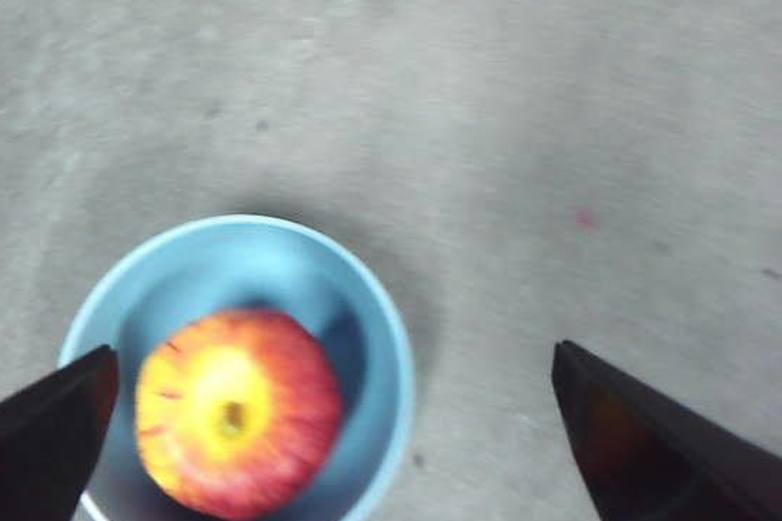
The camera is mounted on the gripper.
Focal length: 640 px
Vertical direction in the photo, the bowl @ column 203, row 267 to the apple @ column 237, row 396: down.
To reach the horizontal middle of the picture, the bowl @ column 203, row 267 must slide right.
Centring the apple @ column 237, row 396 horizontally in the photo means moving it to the right.
